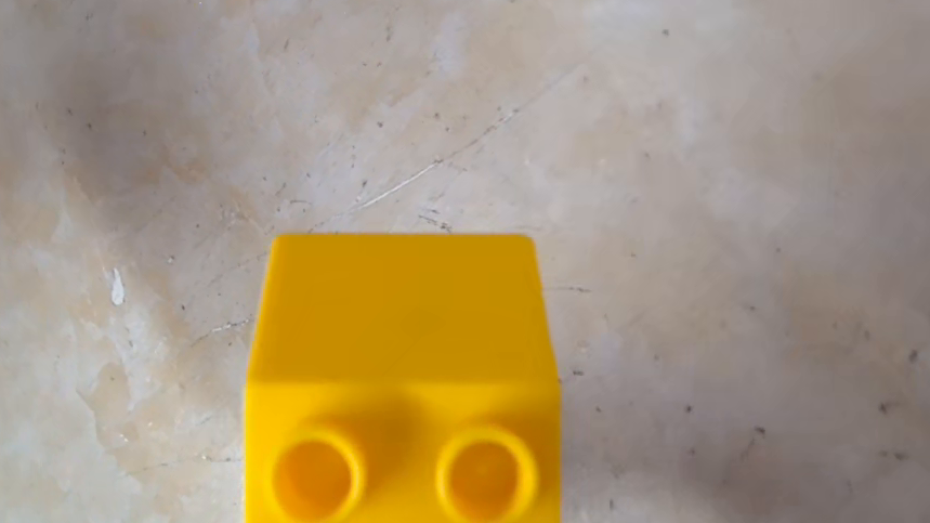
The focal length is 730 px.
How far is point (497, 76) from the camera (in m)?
0.273
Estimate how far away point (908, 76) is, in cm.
21.5
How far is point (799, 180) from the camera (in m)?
0.224
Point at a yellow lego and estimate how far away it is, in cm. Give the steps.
Position in the image: (402, 366)
Opposite edges: (246, 394), (559, 394)
Span in the image = 559 − 246 = 313 px
Real span ≈ 3.2 cm
Distance from the camera = focal length × real span ÷ span in the image = 730 × 3.2 ÷ 313 = 7.5 cm
